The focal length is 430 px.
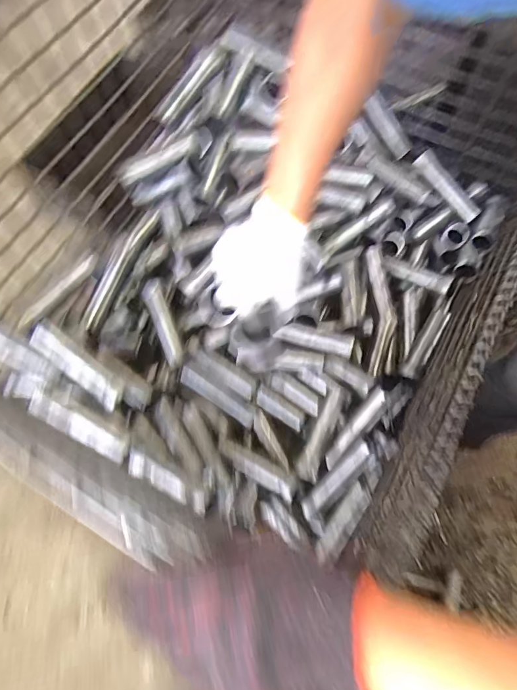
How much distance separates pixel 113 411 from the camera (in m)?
0.779

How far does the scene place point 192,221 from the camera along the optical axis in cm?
91.0

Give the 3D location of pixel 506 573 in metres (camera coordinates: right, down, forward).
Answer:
(0.573, 0.530, 1.004)

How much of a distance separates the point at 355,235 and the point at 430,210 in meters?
0.187

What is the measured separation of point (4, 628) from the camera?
1.033 meters

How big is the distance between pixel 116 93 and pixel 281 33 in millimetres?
428

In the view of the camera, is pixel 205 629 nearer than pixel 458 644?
No

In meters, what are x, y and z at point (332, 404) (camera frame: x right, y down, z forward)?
(0.158, 0.127, 0.922)

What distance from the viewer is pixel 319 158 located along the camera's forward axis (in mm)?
420

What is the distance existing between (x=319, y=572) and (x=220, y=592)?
0.212ft

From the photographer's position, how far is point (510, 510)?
3.498 ft

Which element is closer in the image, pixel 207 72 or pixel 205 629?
pixel 205 629

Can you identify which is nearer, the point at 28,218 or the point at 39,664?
the point at 28,218

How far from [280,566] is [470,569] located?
0.940 m

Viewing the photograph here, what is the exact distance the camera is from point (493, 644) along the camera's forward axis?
0.226 m

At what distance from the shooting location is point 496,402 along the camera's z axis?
31.50 inches

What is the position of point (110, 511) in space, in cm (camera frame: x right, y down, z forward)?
(-11.2, 12.6, 32.9)

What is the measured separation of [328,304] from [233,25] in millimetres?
645

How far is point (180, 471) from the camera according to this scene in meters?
0.786

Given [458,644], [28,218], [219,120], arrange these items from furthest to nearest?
[219,120] → [28,218] → [458,644]

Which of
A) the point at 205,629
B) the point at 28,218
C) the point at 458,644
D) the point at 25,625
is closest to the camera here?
the point at 458,644

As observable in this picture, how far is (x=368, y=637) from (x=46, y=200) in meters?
0.784

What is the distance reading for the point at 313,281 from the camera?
0.952 meters
